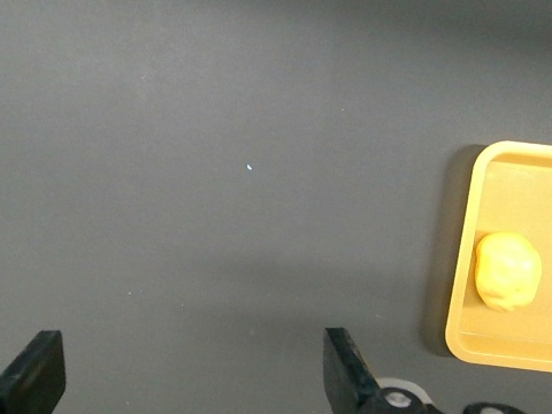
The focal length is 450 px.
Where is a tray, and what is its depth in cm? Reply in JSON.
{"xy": [527, 188], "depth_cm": 52.6}
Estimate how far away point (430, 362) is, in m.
0.552
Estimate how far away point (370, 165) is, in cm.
52.9
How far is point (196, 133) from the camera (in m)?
0.530
